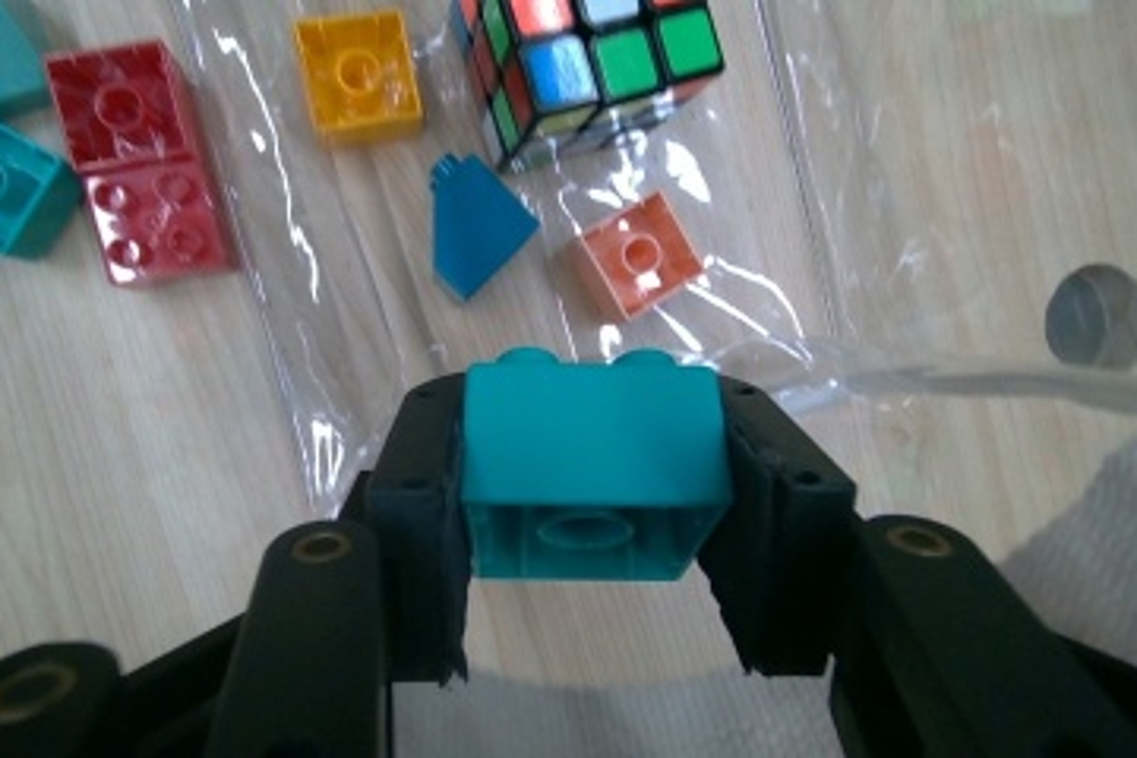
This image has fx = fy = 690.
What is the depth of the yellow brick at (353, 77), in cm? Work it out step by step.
Real size ≈ 3.2 cm
Opposite edges: (303, 87), (411, 66)
Size in pixels = √((411 - 303)² + (87 - 66)²) = 110 px
Depth = focal length × real size / size in pixels = 690 × 3.2 / 110 = 20.1 cm
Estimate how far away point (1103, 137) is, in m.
0.27
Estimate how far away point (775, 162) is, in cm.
24.8
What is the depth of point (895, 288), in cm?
26.0
